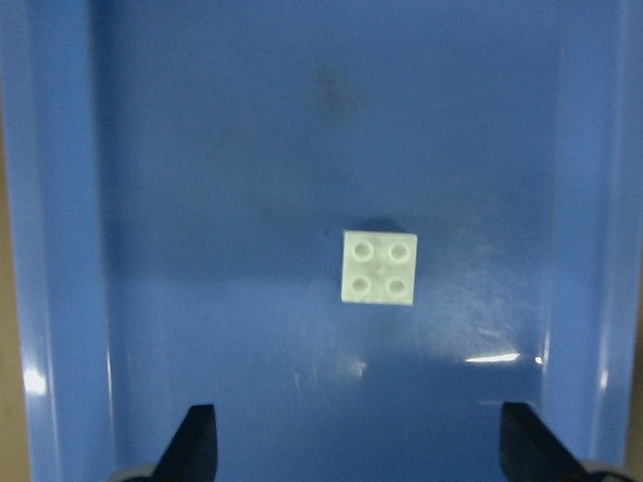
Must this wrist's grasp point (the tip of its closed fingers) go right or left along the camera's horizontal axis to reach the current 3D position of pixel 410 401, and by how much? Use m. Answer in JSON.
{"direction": "right", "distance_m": 0.030}

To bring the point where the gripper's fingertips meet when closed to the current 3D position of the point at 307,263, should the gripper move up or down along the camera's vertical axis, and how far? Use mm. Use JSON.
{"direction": "up", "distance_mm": 47}

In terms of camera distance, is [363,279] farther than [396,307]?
No

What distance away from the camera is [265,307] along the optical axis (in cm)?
22.8

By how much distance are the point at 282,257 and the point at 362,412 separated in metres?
0.087

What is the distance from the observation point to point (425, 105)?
0.217 m

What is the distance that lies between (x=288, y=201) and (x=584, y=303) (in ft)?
0.472

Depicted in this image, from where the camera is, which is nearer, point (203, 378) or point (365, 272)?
point (365, 272)

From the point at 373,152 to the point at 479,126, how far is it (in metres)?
0.051

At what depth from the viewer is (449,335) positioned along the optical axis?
228 mm

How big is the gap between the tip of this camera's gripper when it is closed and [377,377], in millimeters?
72

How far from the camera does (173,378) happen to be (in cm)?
23.2

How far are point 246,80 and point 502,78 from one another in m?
0.119

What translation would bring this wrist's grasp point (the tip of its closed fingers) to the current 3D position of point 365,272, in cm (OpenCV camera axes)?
(0.6, -4.4, 4.5)

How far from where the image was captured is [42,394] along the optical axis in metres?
0.201

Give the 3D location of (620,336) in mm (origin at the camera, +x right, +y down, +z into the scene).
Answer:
(127, 40, 199)

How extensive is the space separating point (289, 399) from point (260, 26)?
0.179m

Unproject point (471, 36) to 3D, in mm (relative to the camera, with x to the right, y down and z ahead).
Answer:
(68, -95, 214)

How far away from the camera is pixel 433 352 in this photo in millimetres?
229

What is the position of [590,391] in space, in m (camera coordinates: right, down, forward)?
(0.119, 0.066, 0.208)

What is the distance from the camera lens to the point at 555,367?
227 mm

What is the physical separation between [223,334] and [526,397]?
0.153 metres

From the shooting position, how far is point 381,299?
0.677ft

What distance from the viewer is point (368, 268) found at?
20.5cm
